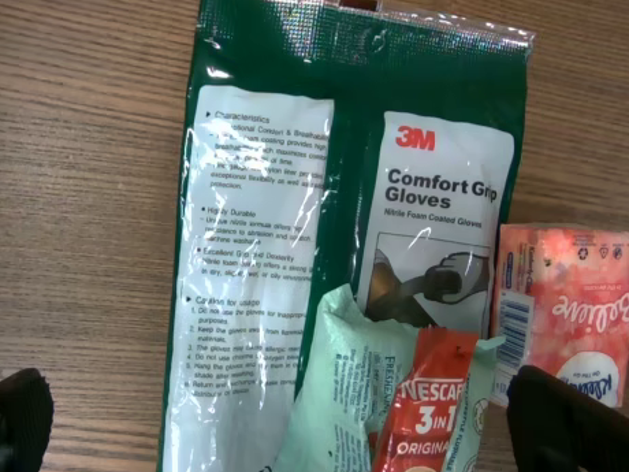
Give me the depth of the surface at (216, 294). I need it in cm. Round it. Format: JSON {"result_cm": 16}
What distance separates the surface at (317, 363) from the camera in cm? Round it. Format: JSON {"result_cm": 15}
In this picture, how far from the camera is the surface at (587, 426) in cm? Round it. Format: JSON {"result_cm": 8}
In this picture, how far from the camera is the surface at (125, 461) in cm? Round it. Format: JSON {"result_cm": 17}
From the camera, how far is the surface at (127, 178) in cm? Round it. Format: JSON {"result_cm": 17}
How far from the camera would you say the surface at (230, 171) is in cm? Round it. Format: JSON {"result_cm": 16}
